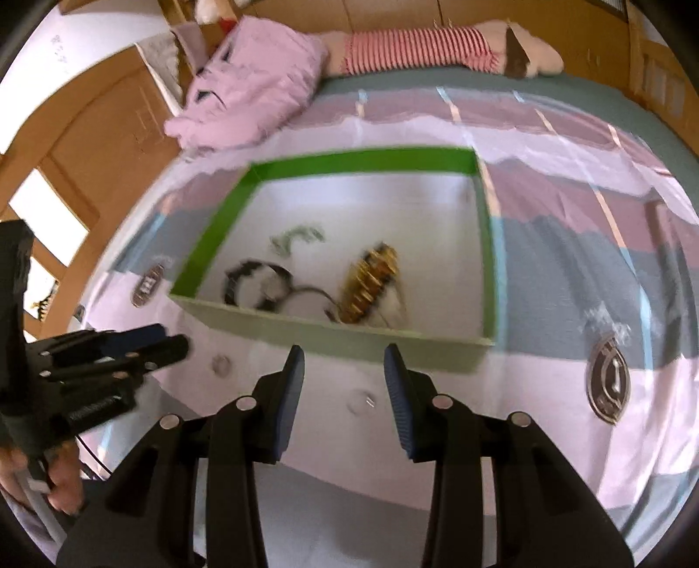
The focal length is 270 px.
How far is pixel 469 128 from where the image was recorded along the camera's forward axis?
380mm

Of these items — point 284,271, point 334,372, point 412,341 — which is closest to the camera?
point 412,341

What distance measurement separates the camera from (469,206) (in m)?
0.280

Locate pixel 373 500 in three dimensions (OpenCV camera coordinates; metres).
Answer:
(0.021, 0.161, 0.153)

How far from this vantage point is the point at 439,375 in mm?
196

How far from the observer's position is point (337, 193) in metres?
0.332

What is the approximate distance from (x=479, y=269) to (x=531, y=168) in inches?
7.54

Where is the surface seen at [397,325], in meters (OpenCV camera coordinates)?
(0.042, 0.033, 0.214)

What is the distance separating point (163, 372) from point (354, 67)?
3.320 feet

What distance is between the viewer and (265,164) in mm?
313

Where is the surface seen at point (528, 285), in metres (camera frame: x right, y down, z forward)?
(0.173, 0.001, 0.212)

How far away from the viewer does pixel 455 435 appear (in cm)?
6.1

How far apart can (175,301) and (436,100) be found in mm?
616

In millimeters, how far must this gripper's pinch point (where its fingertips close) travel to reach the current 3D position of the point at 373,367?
93

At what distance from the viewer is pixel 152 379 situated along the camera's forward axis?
10.15 inches

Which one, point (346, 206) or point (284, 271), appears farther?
point (346, 206)

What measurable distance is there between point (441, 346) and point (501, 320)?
0.096 meters

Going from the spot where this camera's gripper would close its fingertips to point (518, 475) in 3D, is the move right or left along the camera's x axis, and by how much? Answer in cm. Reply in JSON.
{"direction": "right", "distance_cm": 4.3}

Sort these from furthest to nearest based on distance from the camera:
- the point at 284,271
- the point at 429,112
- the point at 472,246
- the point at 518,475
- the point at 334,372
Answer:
the point at 429,112 → the point at 284,271 → the point at 472,246 → the point at 334,372 → the point at 518,475

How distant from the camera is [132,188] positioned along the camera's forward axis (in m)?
0.514

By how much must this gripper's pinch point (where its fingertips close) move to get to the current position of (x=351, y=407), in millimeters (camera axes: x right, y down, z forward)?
(3, 62, 71)

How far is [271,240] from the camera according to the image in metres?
0.330

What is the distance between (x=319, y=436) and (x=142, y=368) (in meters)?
0.142

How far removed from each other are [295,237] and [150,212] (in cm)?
47.9

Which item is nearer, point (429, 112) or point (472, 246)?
point (472, 246)

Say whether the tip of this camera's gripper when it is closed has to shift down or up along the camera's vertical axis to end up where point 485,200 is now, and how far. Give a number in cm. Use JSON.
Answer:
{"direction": "up", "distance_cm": 10.5}

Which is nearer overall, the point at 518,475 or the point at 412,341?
the point at 518,475
